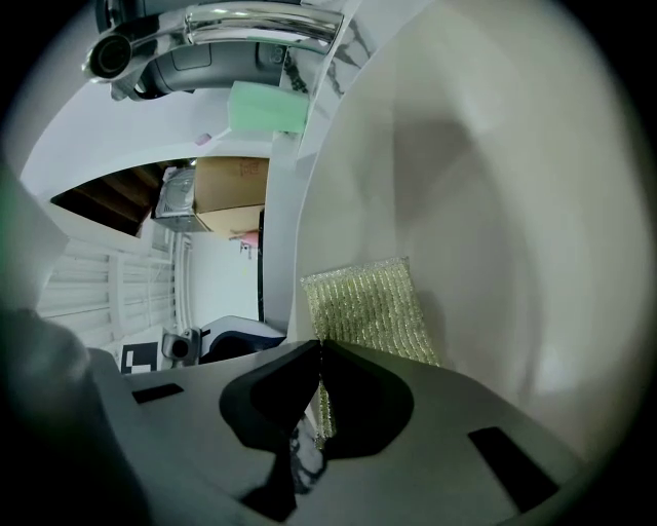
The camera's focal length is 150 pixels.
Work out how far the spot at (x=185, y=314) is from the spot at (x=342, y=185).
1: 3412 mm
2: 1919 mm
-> 1: 3412 mm
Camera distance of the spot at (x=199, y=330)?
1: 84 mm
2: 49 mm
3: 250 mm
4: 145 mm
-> 4: 145 mm
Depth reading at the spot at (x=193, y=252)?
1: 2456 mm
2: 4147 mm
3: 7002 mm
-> 1: 2456 mm
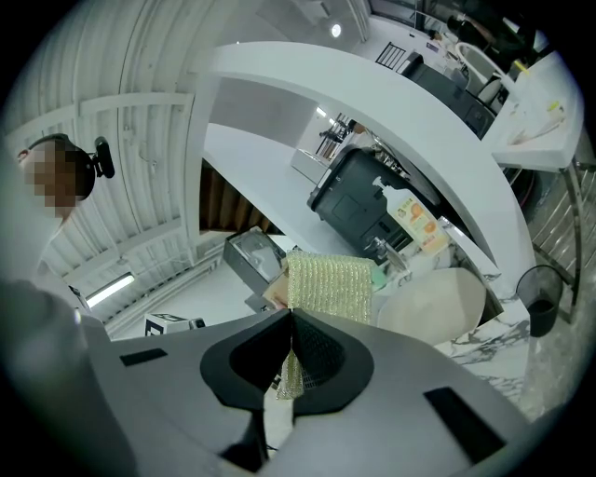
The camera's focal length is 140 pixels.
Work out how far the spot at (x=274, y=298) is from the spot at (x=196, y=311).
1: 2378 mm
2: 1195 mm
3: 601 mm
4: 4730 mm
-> 1: 2378 mm
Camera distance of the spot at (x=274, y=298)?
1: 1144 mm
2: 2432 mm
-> 1: 1144 mm
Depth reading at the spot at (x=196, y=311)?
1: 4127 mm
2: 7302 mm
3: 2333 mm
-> 3: 2333 mm
